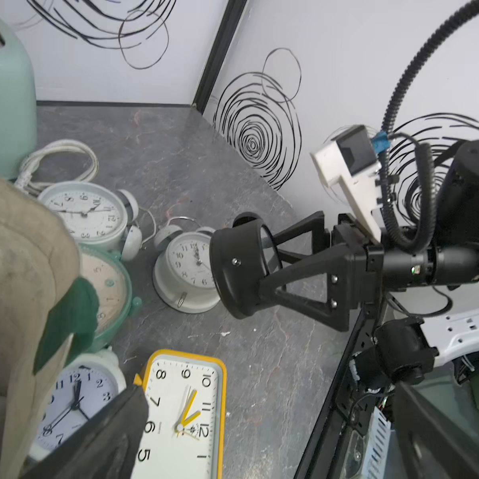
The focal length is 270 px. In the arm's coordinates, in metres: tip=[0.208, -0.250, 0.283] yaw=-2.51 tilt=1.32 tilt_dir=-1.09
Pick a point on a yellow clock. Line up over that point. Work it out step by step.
Yellow clock: pixel (180, 414)
Where the gripper would land: below the image
Offset right in the image ~ 0.032 m
Offset up in the image ~ 0.056 m
Image right, in the arm's axes = (cos(yaw), sin(yaw)) = (cos(-2.51), sin(-2.51)) = (-0.807, -0.590)
Image up, in the arm's axes = (-sin(yaw), cos(yaw)) = (0.590, -0.807)
Move = offset right * image right + offset up * image up = 0.032 * (-0.807, -0.590) + 0.056 * (0.590, -0.807) = (0.007, -0.064) m
Target = tip + move = (0.208, -0.250) + (0.007, -0.064) = (0.215, -0.314) m
Length of the move = sqrt(0.007**2 + (-0.064)**2) = 0.064 m
Already lined up (within 0.02 m)? 0.064 >= 0.02, so no
